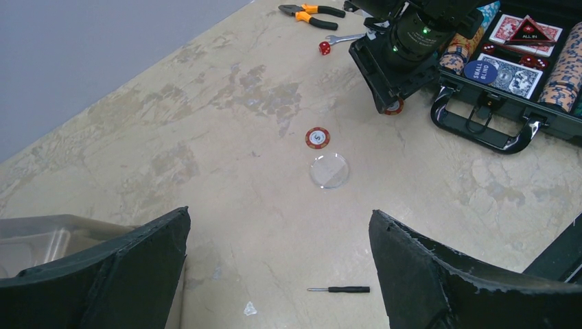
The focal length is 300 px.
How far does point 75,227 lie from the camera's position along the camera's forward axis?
0.821 ft

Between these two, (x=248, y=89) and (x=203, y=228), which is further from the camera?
(x=248, y=89)

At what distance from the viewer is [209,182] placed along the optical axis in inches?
18.87

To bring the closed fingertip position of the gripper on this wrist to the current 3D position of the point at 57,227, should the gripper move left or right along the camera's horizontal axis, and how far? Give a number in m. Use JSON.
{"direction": "left", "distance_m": 0.192}

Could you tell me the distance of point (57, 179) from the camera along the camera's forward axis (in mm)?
530

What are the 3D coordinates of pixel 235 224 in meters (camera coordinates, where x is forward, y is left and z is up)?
(0.442, 0.091, -0.086)

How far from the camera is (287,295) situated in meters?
0.39

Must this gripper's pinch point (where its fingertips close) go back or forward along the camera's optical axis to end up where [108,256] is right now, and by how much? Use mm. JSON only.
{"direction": "back", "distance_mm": 64}

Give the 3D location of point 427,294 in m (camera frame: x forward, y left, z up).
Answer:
(0.085, -0.038, -0.037)

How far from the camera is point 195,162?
500 mm

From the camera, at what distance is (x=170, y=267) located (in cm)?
12.1

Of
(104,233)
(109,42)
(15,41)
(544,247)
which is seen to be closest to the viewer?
(104,233)

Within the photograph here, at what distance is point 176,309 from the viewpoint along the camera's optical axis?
1.284ft

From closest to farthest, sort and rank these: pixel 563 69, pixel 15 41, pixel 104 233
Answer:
pixel 104 233
pixel 563 69
pixel 15 41

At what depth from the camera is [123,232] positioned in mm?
299

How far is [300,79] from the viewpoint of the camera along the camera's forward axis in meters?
0.54

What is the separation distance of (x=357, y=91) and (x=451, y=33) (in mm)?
223

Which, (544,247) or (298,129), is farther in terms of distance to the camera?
(298,129)

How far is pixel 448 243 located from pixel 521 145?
174mm

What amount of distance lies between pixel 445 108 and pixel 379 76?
147 millimetres

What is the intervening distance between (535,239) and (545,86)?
23.0 cm

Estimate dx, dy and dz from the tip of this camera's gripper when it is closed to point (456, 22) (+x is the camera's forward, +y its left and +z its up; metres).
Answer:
(0.116, -0.154, 0.155)

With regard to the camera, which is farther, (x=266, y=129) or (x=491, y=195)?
(x=266, y=129)

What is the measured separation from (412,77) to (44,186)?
0.65 metres

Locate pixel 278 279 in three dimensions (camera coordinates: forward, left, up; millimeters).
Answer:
(398, 23, -153)

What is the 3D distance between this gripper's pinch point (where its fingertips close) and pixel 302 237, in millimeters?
281

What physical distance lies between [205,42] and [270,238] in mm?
449
